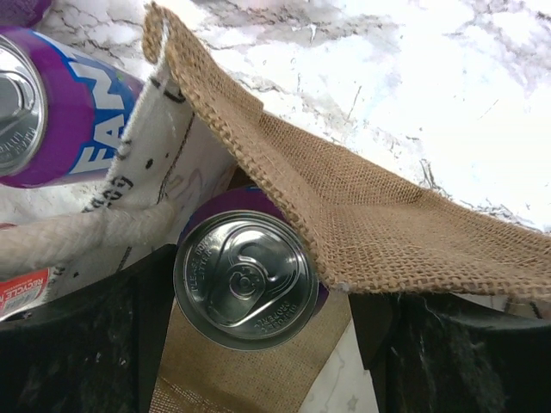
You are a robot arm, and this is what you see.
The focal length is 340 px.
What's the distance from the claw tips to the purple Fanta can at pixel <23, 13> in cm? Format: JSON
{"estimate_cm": 22.1}

